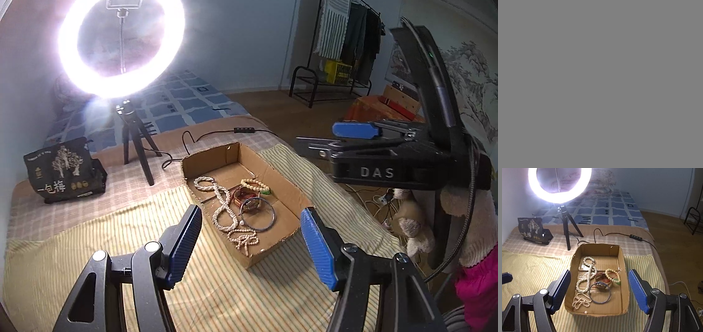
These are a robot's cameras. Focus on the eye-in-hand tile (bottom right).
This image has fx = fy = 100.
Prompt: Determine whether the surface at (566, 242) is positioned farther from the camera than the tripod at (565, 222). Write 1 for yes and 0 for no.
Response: 1

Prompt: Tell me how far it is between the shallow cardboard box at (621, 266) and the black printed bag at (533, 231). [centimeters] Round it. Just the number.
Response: 47

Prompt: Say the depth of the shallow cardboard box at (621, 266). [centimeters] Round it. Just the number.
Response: 36

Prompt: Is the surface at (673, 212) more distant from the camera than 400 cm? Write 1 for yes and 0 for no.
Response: 0

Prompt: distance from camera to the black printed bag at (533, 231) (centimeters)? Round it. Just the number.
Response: 45

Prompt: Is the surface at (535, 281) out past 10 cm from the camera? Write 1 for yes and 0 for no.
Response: 1

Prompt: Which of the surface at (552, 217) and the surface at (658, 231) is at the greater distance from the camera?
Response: surface at (658, 231)

